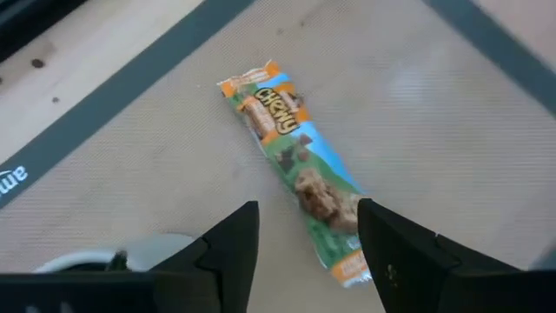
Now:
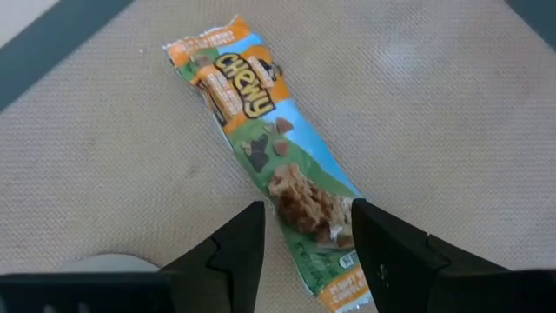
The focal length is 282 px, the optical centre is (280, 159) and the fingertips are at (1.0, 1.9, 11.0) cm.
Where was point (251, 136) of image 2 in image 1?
[281, 147]
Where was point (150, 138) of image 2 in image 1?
[204, 149]
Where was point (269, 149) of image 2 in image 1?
[295, 156]
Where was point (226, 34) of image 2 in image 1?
[262, 73]
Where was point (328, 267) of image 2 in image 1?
[339, 247]
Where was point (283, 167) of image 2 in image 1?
[305, 170]
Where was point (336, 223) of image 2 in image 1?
[345, 212]
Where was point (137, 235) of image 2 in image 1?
[190, 220]
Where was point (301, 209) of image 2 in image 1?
[318, 201]
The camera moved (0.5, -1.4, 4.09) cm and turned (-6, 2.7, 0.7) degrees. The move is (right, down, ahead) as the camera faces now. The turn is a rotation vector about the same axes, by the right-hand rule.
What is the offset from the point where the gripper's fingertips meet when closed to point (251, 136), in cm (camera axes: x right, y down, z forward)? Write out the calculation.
Same point in image 1: (281, 147)
Lens distortion: small
Without the rotation = (281, 147) rotated by (6, -2.7, -0.7) degrees = (267, 117)
Disparity in y = 117 - 136 = -19 px
Pixels from centre = 117 - 159 = -42 px
Depth = (focal length · move down - pixels from centre · move ahead) / disparity = (282 · (-1.4) - (-42) · 4.09) / (-19) = (-394.8 - (-171.78)) / (-19) = -223.02 / (-19) = 11.7 cm
Right of the camera = (x - centre x) · depth / focal length = (251 - 280) · 11.7 / 282 = -1.2 cm
Down from the camera = (y - centre y) · depth / focal length = (136 - 159) · 11.7 / 282 = -1.0 cm
From the fingertips = (right, down, depth) - fingertips = (-1.2, -1.0, 11.7) - (1.0, 1.9, 11.0) = (-2.2, -2.9, 0.7) cm
Between the fingers? no
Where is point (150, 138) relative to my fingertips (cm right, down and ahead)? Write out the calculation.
Same point in image 1: (204, 149)
Lens distortion: small
Without the rotation = (204, 149) rotated by (6, -2.7, -0.7) degrees = (188, 120)
Disparity in x = 188 - 150 = 38 px
Pixels from centre = 188 - 280 = -92 px
Depth = (focal length · move right - pixels from centre · move ahead) / disparity = (282 · 0.5 - (-92) · 4.09) / 38 = (141 - (-376.28)) / 38 = 517.28 / 38 = 13.6 cm
Right of the camera = (x - centre x) · depth / focal length = (150 - 280) · 13.6 / 282 = -6.3 cm
Down from the camera = (y - centre y) · depth / focal length = (138 - 159) · 13.6 / 282 = -1.0 cm
From the fingertips = (right, down, depth) - fingertips = (-6.3, -1.0, 13.6) - (1.0, 1.9, 11.0) = (-7.3, -2.9, 2.6) cm
Between the fingers? no
